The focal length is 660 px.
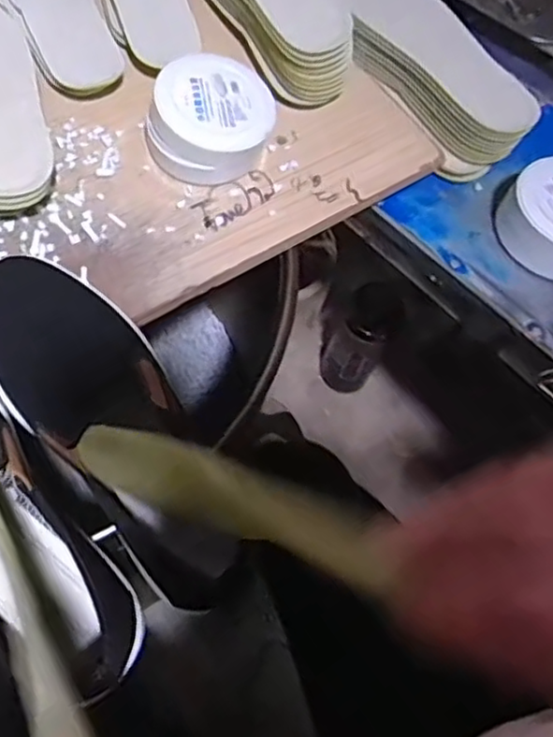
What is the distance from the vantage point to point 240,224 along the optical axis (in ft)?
1.768

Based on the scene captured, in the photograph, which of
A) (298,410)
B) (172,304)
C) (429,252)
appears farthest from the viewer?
(298,410)

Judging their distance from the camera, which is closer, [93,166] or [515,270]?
[93,166]

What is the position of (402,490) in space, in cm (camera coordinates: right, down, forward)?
(19.0, 17.7, 113.2)

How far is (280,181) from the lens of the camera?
1.845ft

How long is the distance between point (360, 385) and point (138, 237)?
69.3 centimetres

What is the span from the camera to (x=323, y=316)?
1.198m

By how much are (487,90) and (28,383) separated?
0.510 meters

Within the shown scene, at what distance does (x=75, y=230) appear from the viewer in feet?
1.683

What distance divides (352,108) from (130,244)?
0.249 metres

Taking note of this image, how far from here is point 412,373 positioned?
3.639 feet

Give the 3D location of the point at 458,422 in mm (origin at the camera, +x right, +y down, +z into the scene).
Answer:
(274, 70, 1103)

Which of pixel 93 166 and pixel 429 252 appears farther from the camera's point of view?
pixel 429 252

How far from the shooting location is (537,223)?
1.867 ft

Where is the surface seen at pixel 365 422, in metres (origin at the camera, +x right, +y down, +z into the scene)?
(0.140, 0.077, 1.158)

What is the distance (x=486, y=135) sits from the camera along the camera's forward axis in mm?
600

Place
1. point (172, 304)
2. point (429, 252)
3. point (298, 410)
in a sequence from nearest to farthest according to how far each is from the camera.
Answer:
point (172, 304), point (429, 252), point (298, 410)

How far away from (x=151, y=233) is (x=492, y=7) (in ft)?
1.535

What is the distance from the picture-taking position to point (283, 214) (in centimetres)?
54.9

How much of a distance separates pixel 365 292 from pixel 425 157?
414mm

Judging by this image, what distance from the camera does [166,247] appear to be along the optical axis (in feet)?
1.721

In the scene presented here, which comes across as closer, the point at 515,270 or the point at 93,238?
the point at 93,238

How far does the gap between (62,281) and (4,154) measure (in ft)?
0.388
